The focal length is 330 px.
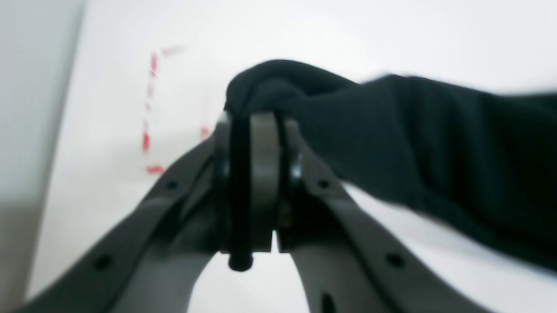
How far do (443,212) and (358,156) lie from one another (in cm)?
6.7

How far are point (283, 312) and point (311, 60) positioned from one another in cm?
22.3

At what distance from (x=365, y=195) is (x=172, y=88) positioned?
0.821ft

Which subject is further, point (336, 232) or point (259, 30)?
point (259, 30)

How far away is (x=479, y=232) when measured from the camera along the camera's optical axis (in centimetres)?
22.1

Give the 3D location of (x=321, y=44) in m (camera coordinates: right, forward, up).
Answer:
(0.041, 0.322, 0.109)

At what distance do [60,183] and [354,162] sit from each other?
1.189 ft

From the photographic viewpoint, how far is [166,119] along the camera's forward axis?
0.363m

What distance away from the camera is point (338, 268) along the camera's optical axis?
0.075 meters

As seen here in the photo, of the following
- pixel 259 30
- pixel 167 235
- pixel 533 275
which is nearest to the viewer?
pixel 167 235

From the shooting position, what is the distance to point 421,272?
0.063 metres

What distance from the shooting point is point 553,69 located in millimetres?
241

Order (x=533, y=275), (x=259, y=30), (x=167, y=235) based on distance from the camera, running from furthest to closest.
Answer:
1. (x=259, y=30)
2. (x=533, y=275)
3. (x=167, y=235)

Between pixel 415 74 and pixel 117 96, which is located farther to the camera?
pixel 117 96

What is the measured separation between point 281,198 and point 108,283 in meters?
0.052

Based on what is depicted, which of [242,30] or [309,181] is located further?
[242,30]

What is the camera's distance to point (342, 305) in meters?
0.074

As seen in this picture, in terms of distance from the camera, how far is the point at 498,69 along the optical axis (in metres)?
0.255

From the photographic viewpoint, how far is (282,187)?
96 millimetres

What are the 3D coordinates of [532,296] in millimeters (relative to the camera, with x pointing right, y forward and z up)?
(151, 208, -83)

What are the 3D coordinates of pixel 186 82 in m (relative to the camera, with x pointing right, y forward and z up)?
(-0.105, 0.371, 0.085)

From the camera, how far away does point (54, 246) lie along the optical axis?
361mm

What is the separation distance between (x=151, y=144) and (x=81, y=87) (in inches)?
7.08
